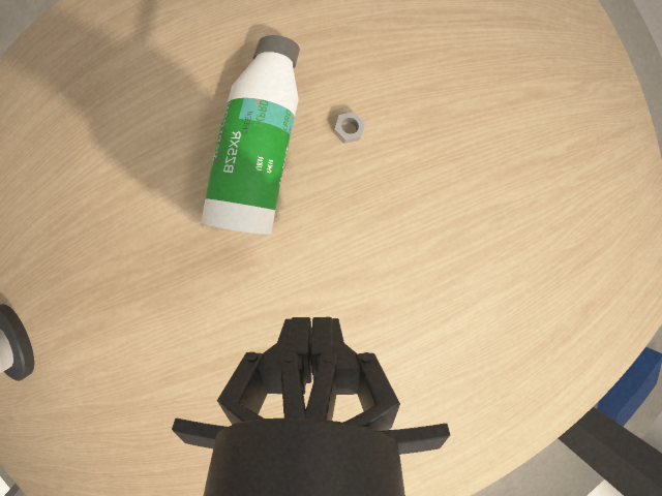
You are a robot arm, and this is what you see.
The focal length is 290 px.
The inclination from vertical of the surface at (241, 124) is 79 degrees.
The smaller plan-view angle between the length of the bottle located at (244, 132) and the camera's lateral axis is 80 degrees.
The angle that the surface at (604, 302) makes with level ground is 0 degrees.
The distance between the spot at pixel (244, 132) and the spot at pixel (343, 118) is 2.9 inches.
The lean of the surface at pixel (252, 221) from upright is 55 degrees.
